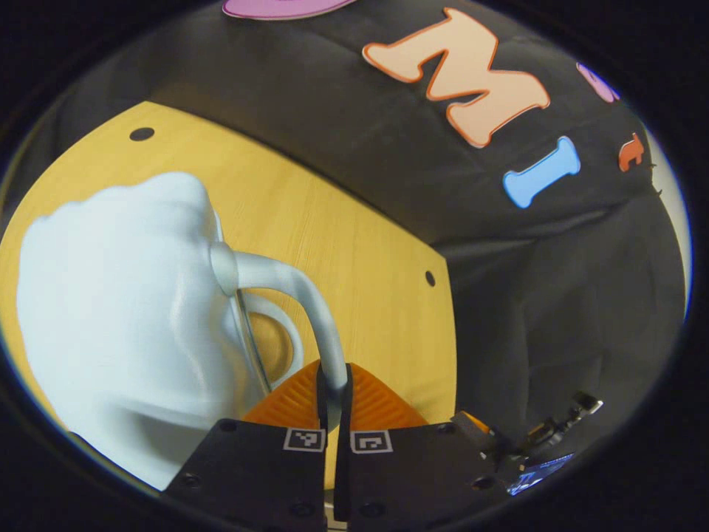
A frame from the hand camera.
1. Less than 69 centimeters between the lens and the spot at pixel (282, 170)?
Yes
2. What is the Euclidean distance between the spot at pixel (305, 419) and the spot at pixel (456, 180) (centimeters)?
~57.6 centimeters
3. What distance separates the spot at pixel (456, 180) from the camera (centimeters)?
I'd say 49.3 centimeters.
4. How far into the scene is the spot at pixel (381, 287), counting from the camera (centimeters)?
The depth is 51.2 centimeters.
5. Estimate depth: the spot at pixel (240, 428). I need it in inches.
Somewhere near 2.3 inches.
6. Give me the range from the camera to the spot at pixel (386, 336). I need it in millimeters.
Roughly 461 millimeters.
